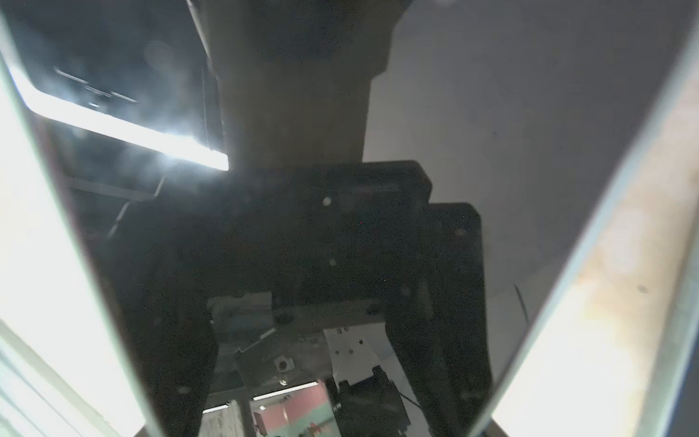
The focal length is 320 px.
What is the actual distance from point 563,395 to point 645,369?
34mm

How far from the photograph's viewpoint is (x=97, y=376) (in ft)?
0.686

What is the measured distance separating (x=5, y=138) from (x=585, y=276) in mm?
328

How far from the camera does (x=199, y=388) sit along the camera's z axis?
2.85 inches

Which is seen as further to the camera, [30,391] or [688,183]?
[30,391]

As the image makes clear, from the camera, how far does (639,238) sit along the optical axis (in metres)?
0.138

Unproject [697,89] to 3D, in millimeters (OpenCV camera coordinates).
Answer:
(122, -43, 122)

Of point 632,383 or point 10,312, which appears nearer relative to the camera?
point 632,383

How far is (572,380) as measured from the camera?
0.512 feet

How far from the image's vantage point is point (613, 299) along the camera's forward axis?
145mm

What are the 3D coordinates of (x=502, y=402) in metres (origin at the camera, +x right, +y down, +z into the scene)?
(0.074, 0.084, 0.165)

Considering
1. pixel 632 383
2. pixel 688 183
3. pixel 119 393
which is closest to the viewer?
pixel 688 183

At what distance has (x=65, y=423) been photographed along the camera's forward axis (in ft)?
0.723

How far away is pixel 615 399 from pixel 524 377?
37 mm

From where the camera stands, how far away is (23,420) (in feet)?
0.751

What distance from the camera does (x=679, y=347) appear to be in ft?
0.476

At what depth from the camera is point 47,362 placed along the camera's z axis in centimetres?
21.5

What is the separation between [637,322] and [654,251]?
0.030 metres

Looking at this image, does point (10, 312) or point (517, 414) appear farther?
point (10, 312)

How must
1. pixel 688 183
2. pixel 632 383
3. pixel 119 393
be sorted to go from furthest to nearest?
pixel 119 393 → pixel 632 383 → pixel 688 183

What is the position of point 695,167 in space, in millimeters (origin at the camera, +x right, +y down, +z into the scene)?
(128, -18, 129)

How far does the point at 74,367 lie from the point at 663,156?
0.347 m

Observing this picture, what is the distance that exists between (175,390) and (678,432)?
206 millimetres
